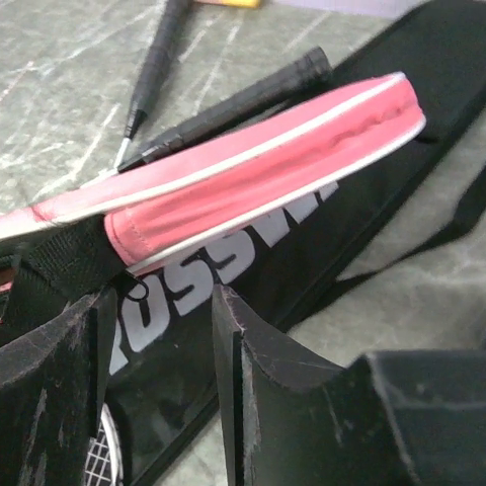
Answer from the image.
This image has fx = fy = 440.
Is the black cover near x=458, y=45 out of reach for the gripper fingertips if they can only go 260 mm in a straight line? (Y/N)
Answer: Y.
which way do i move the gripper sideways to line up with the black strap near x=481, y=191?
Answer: right
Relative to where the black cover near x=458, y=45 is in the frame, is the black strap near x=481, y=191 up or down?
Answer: down
